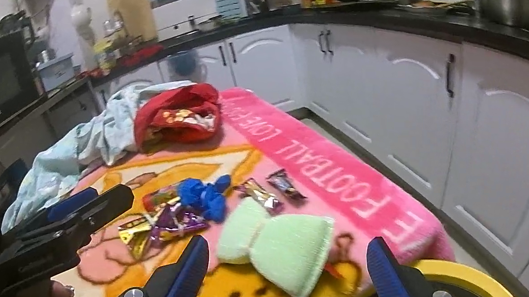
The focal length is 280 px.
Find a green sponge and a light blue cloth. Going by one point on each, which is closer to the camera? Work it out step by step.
Green sponge: at (291, 250), depth ≈ 25.7 cm
Light blue cloth: at (104, 139), depth ≈ 57.3 cm
Comparison: 25.7 < 57.3
Answer: green sponge
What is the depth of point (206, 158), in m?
0.525
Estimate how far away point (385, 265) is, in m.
0.101
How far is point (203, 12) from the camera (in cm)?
177.7
